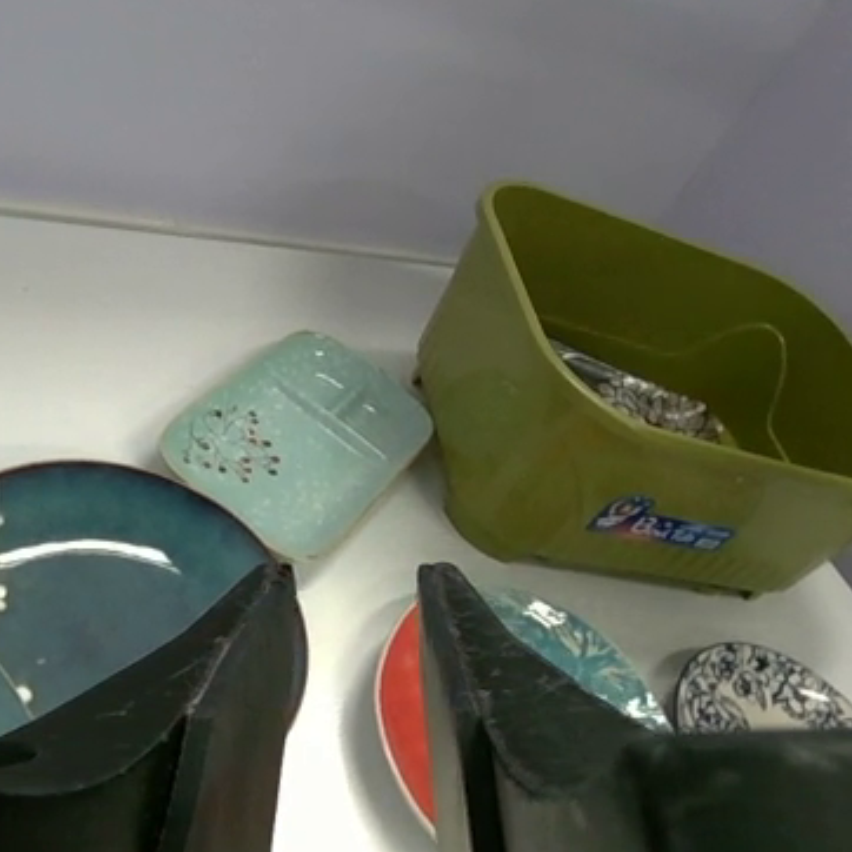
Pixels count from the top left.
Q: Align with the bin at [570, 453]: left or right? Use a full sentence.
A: The bin at [570, 453] lies to the gripper's right.
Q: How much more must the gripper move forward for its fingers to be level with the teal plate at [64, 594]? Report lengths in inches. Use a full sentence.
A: Depth-wise, along the approach, the teal plate at [64, 594] lies in front of the fingers by 7.1 in.
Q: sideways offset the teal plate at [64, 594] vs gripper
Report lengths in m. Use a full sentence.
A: To line the gripper up with the teal plate at [64, 594], it needs to move 0.166 m left.
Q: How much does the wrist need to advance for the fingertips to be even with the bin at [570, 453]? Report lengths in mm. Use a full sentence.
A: The bin at [570, 453] lies ahead of the gripper tips, along the gripper axis, by 291 mm.
